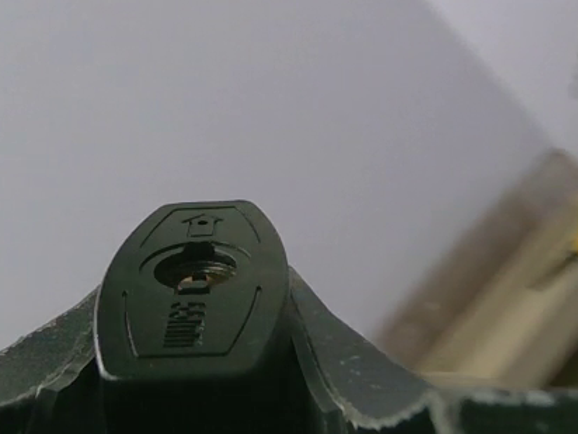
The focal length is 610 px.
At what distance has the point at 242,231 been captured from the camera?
0.370ft

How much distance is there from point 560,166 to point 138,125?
63.0cm

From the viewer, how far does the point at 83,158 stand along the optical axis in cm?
79.3

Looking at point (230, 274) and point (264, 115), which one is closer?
point (230, 274)

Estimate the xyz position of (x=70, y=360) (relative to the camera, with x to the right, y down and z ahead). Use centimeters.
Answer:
(-3.1, 2.1, 8.5)

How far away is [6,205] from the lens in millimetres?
744

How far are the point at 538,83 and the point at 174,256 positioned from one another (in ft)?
3.36

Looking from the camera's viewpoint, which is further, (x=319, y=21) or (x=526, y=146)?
(x=526, y=146)

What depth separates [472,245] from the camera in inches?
36.44

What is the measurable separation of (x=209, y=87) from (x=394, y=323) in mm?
430

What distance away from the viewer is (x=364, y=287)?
2.941ft

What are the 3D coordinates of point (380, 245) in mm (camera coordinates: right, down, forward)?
(134, 41, 920)

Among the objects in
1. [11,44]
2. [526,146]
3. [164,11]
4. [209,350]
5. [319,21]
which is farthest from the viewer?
[526,146]

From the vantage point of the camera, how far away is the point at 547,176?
0.95 meters

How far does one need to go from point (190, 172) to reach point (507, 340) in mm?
474

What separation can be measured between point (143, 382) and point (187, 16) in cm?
88.3

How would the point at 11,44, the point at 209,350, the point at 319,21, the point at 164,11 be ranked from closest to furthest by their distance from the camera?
the point at 209,350 → the point at 11,44 → the point at 164,11 → the point at 319,21

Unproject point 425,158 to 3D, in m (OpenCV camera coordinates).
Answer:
(0.214, -0.094, 0.979)

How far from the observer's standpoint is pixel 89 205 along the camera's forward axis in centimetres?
78.2

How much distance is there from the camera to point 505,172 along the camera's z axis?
1.02m

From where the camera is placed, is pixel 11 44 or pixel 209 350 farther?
pixel 11 44

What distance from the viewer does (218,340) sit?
8.6 centimetres

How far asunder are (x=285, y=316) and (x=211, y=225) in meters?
0.03
